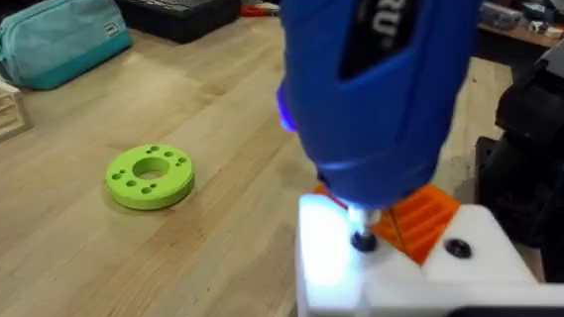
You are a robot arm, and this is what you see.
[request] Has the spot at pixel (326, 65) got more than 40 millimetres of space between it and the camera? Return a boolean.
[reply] True
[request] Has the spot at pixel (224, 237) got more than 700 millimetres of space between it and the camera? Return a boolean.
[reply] False
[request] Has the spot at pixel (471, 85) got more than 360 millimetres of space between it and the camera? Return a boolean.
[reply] True
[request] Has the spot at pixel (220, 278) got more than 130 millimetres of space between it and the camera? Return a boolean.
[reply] True
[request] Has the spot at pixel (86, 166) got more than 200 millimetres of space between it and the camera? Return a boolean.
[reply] True
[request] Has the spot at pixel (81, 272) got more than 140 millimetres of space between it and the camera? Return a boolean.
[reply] True
